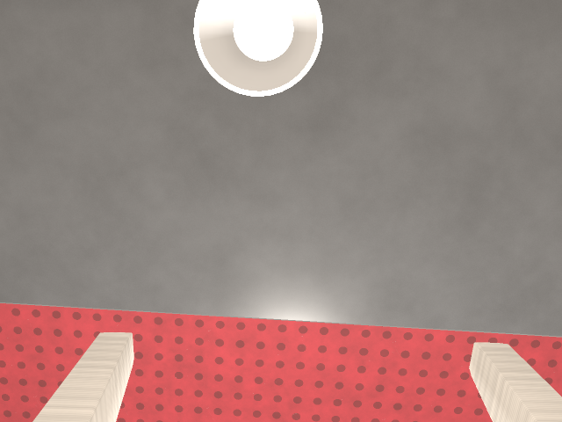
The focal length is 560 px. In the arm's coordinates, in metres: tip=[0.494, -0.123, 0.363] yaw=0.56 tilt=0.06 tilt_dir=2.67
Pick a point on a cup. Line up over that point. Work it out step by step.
Cup: at (258, 42)
Spot straight below the gripper: (285, 109)
Error right in the picture: about -0.023 m
Error up in the picture: about 0.051 m
Picture right, in the arm's axes = (cos(yaw), sin(yaw)) = (cos(0.56), sin(0.56)) = (0.847, 0.531)
Picture up, in the arm's axes = (-sin(yaw), cos(yaw)) = (-0.531, 0.847)
Move = error right * picture right + error up * picture up = -0.023 * (0.847, 0.531) + 0.051 * (-0.531, 0.847) = (-0.047, 0.031) m
New position = tip + move = (0.494, -0.123) + (-0.047, 0.031) = (0.447, -0.092) m
Distance to move = sqrt((-0.047)^2 + 0.031^2) = 0.056 m
Lined up to begin with (within 0.02 m)? 0.056 >= 0.02, so no
